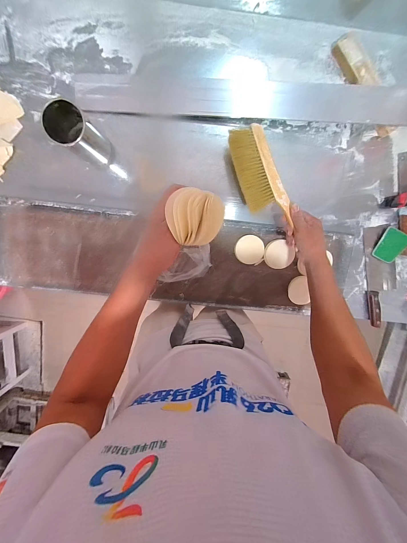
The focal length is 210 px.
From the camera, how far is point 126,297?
32.3cm

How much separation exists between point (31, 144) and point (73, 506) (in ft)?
2.644

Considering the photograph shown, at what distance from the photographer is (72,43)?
0.566 meters

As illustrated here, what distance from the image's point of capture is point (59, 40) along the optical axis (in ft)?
1.850

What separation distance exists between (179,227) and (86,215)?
0.464m

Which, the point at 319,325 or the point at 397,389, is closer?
the point at 319,325

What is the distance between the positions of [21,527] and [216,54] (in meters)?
0.906

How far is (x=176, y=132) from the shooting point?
0.592m

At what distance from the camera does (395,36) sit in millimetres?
553

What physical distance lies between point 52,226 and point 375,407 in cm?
83.5

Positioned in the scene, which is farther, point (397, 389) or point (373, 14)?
point (397, 389)

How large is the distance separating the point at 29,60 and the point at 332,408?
1.102 meters

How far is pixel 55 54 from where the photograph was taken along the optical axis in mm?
570

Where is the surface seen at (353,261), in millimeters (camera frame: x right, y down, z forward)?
(483, -32, 666)

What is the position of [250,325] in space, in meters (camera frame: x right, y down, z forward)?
(0.147, 0.167, 0.648)

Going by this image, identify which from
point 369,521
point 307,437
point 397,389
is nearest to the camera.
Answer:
point 369,521

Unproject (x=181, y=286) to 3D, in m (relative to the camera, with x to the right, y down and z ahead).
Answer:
(-0.069, 0.046, 0.650)

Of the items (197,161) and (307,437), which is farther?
(197,161)

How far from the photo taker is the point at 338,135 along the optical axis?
1.974 ft

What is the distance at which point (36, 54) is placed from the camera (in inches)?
22.36

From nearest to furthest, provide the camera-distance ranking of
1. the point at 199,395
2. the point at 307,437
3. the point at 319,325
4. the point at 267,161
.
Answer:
1. the point at 307,437
2. the point at 199,395
3. the point at 319,325
4. the point at 267,161

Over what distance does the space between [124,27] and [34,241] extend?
645 millimetres

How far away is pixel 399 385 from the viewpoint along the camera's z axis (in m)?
1.804
